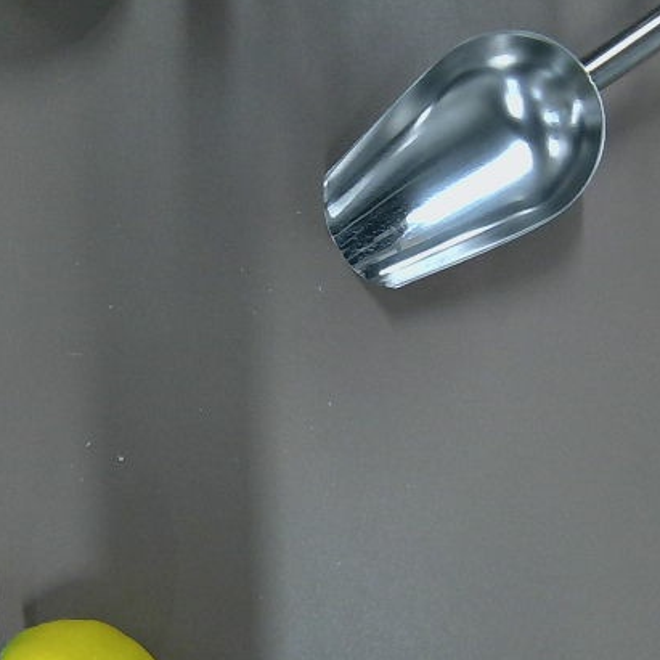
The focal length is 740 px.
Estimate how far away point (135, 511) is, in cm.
40.7
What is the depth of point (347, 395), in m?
0.405
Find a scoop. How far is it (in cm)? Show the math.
Location: (487, 150)
Edge pixels: (477, 37), (599, 159)
Size in the image = √((599 − 477)² + (159 − 37)²) = 173 px
True size ≈ 8.7 cm
Distance = focal length × true size ÷ size in the image = 740 × 8.7 ÷ 173 = 37.2 cm
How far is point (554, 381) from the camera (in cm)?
40.3
